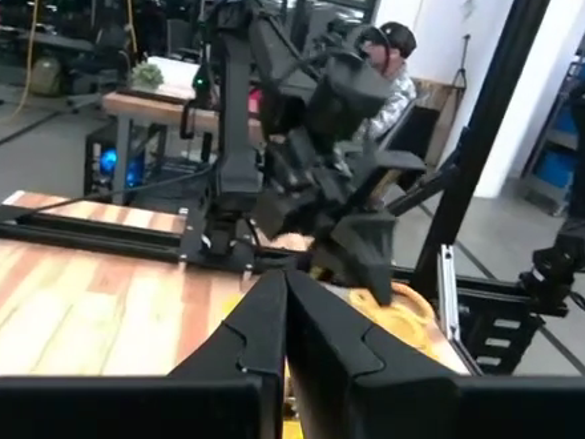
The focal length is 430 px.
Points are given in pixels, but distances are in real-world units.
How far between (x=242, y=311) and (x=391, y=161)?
0.293 m

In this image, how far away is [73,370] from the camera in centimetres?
45.0

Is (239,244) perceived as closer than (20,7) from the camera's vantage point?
Yes

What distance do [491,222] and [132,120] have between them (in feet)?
11.315

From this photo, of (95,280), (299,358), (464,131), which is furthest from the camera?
(464,131)

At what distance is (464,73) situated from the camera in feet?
16.599

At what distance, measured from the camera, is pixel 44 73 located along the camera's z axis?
455.1 cm

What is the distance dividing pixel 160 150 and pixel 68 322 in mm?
2558

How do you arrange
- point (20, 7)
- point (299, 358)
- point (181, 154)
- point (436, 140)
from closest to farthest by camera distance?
point (299, 358) < point (181, 154) < point (20, 7) < point (436, 140)

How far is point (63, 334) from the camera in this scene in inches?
19.38

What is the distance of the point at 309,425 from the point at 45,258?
0.662m

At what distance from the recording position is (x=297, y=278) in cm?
10.0

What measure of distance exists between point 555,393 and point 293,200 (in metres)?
0.346

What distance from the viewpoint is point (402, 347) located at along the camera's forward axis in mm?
69

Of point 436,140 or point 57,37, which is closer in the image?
point 57,37

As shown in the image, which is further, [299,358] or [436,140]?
[436,140]

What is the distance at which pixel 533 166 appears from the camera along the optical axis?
5148 mm

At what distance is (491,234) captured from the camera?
12.618 ft

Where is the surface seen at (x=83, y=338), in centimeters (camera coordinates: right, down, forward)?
(-25.2, 14.4, 49.6)

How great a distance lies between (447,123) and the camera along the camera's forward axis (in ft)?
17.344

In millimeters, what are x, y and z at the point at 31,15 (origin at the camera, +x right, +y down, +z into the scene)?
(-2629, -2060, 4046)

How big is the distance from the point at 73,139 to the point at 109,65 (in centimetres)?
128.1

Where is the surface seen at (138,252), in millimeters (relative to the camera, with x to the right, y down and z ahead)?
(-252, 54, 686)
